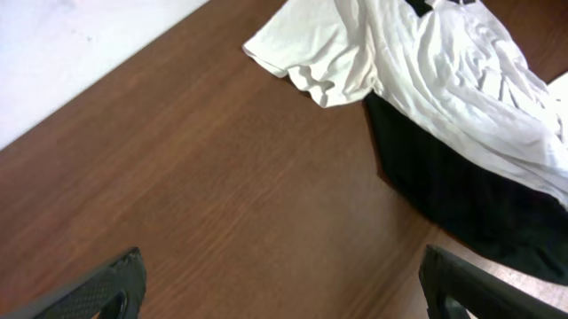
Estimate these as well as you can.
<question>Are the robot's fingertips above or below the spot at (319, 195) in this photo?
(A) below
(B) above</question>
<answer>(A) below</answer>
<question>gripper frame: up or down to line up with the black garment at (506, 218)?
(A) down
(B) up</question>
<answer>(A) down</answer>
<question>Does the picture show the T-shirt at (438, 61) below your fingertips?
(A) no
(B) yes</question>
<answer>(A) no</answer>
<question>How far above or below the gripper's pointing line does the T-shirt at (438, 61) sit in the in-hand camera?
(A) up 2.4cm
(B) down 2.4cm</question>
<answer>(A) up 2.4cm</answer>
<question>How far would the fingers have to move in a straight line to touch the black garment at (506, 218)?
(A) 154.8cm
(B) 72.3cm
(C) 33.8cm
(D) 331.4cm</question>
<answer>(C) 33.8cm</answer>
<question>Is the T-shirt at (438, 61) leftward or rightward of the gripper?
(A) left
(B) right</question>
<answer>(B) right</answer>
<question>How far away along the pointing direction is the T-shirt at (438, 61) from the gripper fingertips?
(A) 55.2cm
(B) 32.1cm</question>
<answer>(B) 32.1cm</answer>
